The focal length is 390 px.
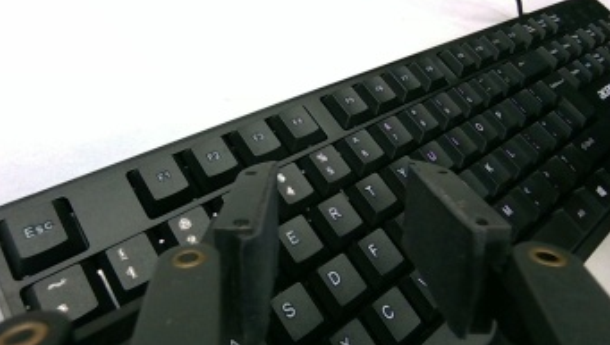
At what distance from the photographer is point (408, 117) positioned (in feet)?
0.581

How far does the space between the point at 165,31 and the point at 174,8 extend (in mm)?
20

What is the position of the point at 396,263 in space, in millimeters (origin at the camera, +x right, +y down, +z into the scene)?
(32, 32, 137)

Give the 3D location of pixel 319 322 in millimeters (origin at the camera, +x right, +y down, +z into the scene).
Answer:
(4, 46, 120)

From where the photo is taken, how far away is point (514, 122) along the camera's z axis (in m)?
0.196

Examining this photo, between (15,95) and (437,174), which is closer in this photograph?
(437,174)

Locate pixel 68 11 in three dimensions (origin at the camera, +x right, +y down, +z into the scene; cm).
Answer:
(-11.5, -7.8, 18.8)

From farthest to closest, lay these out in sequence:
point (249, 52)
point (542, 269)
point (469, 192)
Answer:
point (249, 52), point (469, 192), point (542, 269)

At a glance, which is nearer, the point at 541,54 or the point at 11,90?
the point at 11,90

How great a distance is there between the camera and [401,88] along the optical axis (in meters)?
0.186

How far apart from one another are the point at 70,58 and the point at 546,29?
0.286 meters

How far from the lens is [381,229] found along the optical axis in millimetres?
143

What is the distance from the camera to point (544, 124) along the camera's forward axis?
203 mm

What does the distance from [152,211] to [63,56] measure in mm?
98

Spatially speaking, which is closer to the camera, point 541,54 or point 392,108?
point 392,108

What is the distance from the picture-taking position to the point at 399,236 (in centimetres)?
14.4

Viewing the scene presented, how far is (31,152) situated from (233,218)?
113 mm

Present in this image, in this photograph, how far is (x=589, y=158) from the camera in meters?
0.199

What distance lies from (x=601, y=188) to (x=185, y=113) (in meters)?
0.205

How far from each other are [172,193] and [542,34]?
258 millimetres

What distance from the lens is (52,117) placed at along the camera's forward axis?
0.156 metres

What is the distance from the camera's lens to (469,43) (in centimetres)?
22.4

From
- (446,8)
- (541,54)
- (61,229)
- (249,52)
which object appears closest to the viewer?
(61,229)
